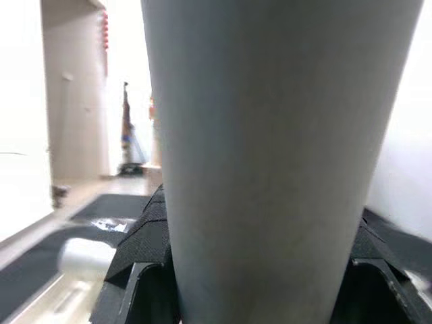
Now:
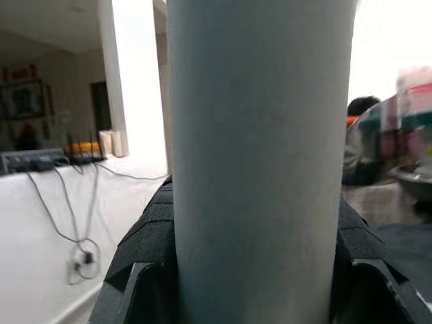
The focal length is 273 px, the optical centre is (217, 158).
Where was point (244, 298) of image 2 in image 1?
out of view
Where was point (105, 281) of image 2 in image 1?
on the gripper
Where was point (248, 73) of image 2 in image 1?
out of view
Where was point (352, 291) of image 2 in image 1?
on the gripper
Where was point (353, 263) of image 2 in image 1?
on the gripper
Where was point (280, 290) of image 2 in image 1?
out of view
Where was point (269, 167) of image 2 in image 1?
out of view
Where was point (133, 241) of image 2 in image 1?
on the gripper
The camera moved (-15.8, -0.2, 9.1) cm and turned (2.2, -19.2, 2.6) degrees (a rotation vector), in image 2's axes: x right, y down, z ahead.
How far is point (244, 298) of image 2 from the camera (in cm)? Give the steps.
Match in image 1: out of view, so can't triangulate
Depth ≈ 5.7 cm
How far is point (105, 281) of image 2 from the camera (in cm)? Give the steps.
Match in image 1: it moves with the camera, so can't triangulate
Depth ≈ 5.9 cm
